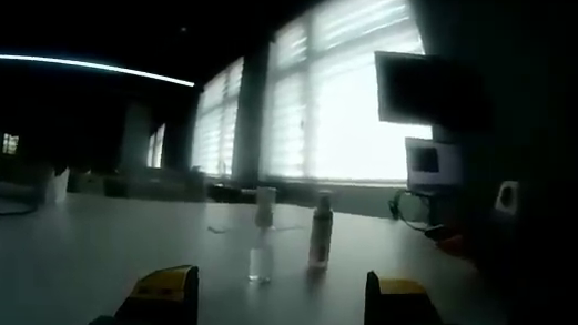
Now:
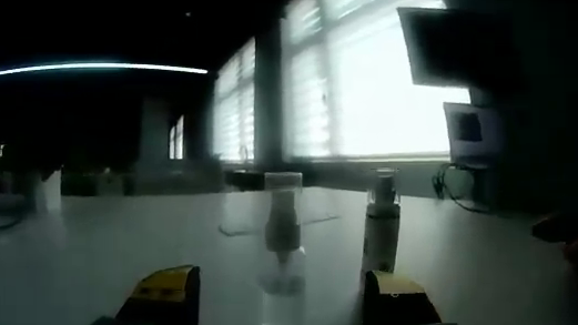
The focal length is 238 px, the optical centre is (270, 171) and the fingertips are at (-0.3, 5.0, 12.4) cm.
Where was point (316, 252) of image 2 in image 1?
[286, 254]
